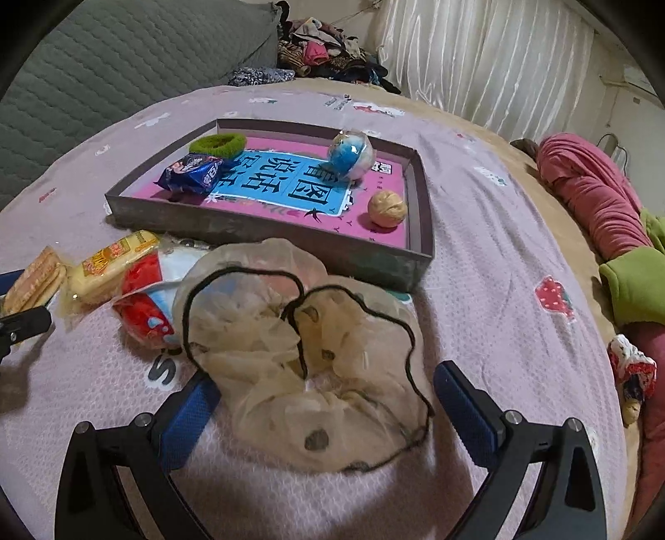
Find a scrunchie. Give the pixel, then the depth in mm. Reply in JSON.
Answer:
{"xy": [308, 352], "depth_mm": 96}

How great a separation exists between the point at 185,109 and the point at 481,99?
8.200 ft

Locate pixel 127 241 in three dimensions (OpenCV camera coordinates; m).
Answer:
(-0.147, -0.035, 0.140)

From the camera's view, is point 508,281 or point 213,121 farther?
point 213,121

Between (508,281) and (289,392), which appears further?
(508,281)

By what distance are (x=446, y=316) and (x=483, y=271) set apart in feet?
0.27

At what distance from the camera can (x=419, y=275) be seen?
0.554 feet

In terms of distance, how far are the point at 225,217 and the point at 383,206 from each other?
12.3 centimetres

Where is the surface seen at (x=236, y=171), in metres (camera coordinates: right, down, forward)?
(-0.105, -0.134, 0.252)

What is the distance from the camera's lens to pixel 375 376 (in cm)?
9.3

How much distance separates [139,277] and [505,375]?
0.21 metres

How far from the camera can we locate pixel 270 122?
304 millimetres

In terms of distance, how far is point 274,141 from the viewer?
1.028ft

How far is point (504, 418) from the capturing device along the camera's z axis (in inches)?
2.43

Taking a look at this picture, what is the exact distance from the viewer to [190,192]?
21.8cm

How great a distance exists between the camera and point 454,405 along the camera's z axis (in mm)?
85

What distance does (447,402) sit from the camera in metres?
0.09

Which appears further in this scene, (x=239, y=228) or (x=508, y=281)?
(x=508, y=281)
